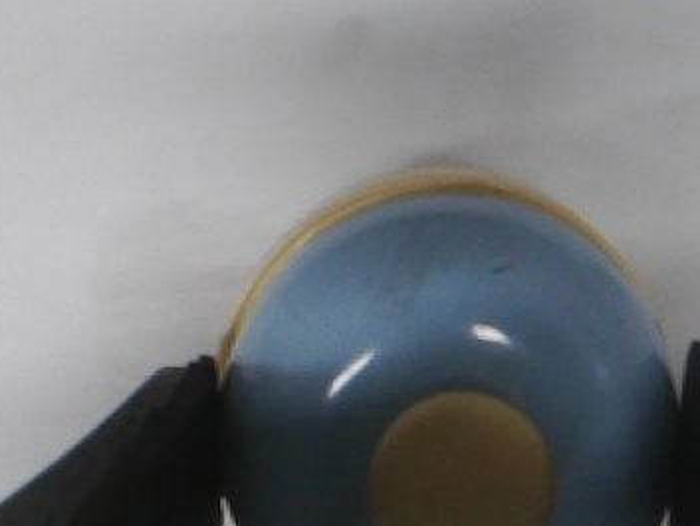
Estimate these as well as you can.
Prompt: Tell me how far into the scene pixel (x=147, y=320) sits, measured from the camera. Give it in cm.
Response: 19.4

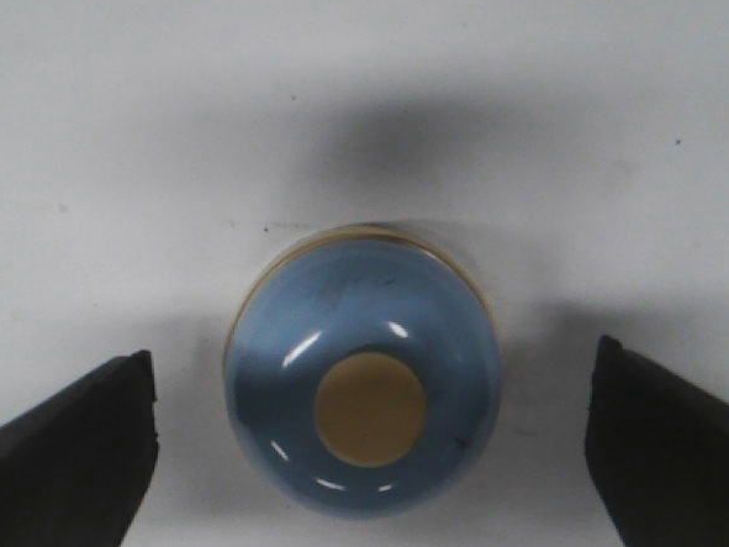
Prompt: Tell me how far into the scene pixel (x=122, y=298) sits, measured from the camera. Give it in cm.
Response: 15.3

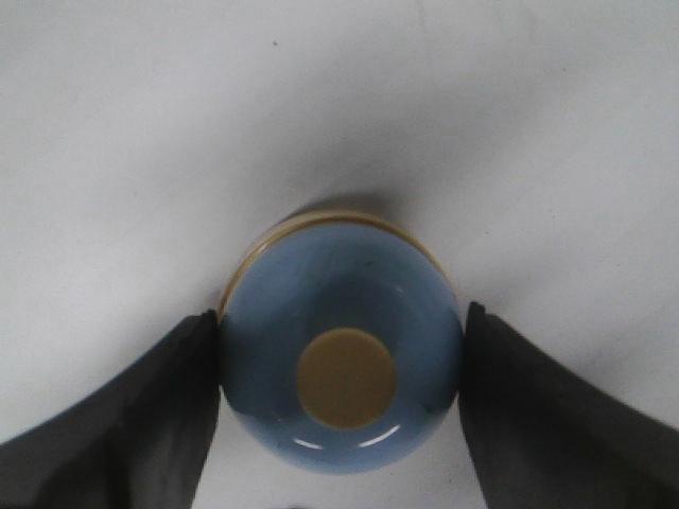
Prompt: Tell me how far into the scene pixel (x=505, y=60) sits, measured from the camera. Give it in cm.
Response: 15.8

